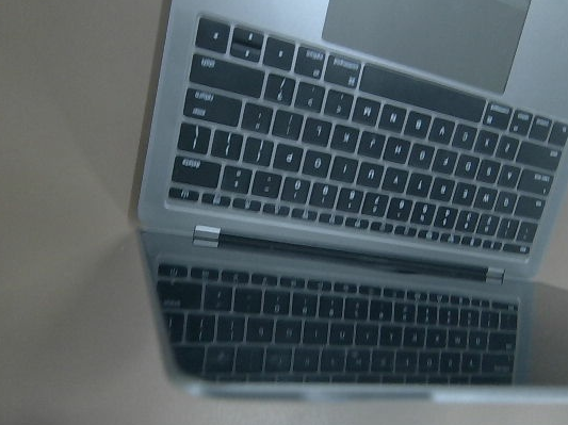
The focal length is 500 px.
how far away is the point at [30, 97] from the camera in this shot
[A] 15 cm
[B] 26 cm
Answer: [B] 26 cm
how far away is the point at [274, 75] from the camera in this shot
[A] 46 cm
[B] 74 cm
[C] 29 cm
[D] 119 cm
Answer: [C] 29 cm
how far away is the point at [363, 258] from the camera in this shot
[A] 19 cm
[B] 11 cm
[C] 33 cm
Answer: [C] 33 cm
